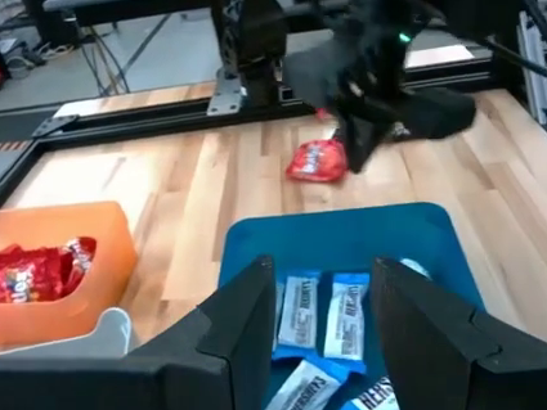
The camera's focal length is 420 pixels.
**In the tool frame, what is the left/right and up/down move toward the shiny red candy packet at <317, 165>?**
In the gripper frame, pointing the fingers straight at the shiny red candy packet at <317, 165> calls for a shift of 2.8 centimetres right and 8.2 centimetres down.

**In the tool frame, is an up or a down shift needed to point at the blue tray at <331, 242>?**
In the gripper's own frame, pointing straight at the blue tray at <331, 242> requires the gripper to move down.

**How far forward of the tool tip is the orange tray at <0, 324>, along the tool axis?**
Approx. 19.0 centimetres.

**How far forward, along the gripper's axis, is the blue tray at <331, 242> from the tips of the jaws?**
24.2 centimetres.

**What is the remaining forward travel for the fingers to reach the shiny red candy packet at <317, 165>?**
40.5 centimetres ahead.

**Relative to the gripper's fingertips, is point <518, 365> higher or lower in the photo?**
Point <518, 365> is lower in the photo.

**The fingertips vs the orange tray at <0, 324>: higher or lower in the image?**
The fingertips are higher in the image.

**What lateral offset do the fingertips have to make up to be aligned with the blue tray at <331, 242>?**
Just about 3.0 centimetres right.

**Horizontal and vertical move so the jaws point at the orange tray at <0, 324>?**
The offset is 24.8 centimetres left and 16.0 centimetres down.

